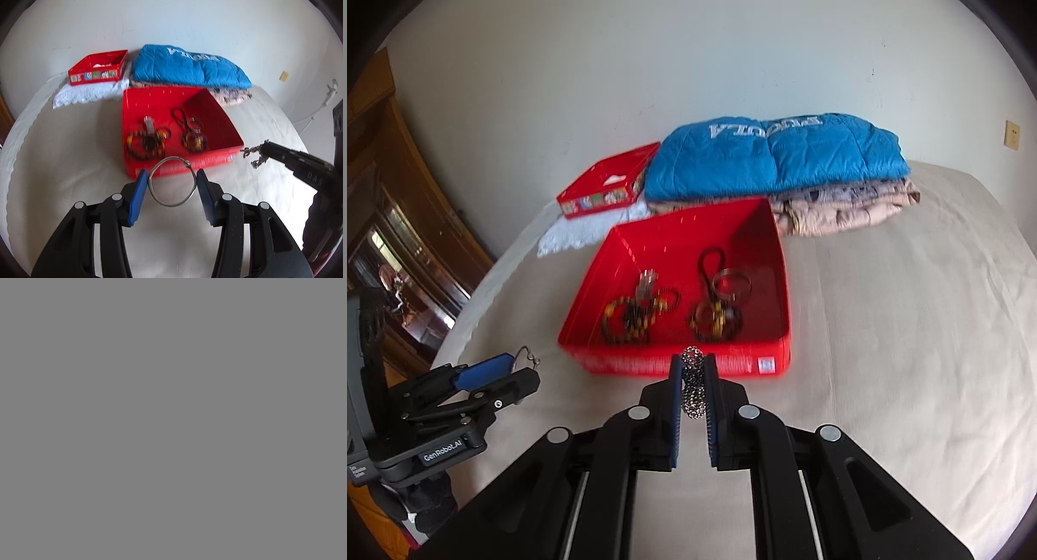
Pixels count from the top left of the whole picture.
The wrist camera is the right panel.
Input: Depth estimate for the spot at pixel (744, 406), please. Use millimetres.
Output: around 81 mm
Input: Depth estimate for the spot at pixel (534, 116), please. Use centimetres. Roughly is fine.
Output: around 62 cm
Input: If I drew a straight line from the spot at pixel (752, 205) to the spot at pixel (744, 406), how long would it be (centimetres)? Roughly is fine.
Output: around 32 cm
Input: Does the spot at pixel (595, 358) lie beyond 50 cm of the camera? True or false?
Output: false
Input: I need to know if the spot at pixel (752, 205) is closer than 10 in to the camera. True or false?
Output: false
